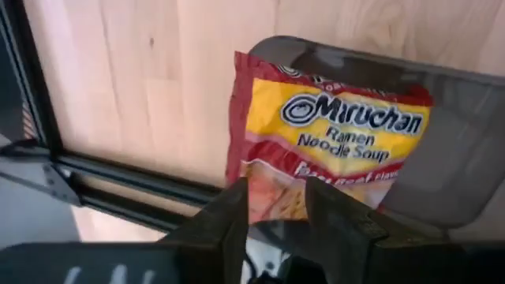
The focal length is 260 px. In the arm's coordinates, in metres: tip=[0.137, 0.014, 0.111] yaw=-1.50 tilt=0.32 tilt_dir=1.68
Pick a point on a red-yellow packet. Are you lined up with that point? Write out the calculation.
Red-yellow packet: pixel (327, 150)
Going straight down, the gripper lands at: (295, 153)
Error right in the picture ≈ 0.017 m
Error up in the picture ≈ 0.002 m
Picture right, in the arm's axes = (cos(yaw), sin(yaw)) = (cos(-1.50), sin(-1.50)) = (0.071, -0.997)
Picture up, in the arm's axes = (-sin(yaw), cos(yaw)) = (0.997, 0.071)
Move = error right * picture right + error up * picture up = 0.017 * (0.071, -0.997) + 0.002 * (0.997, 0.071) = (0.003, -0.017) m
Goal = tip + move = (0.137, 0.014) + (0.003, -0.017) = (0.140, -0.003) m
Distance to move = sqrt(0.003^2 + (-0.017)^2) = 0.017 m
Lined up (within 0.02 m)? 0.017 < 0.02, so yes
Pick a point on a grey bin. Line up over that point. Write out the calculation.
Grey bin: pixel (465, 150)
Going straight down, the gripper lands at: (295, 153)
Error right in the picture ≈ 0.115 m
Error up in the picture ≈ -0.016 m
Picture right, in the arm's axes = (cos(yaw), sin(yaw)) = (cos(-1.50), sin(-1.50)) = (0.071, -0.997)
Picture up, in the arm's axes = (-sin(yaw), cos(yaw)) = (0.997, 0.071)
Move = error right * picture right + error up * picture up = 0.115 * (0.071, -0.997) + (-0.016) * (0.997, 0.071) = (-0.008, -0.116) m
Goal = tip + move = (0.137, 0.014) + (-0.008, -0.116) = (0.129, -0.102) m
Distance to move = sqrt((-0.008)^2 + (-0.116)^2) = 0.116 m
Already lined up (within 0.02 m)? 0.116 >= 0.02, so no
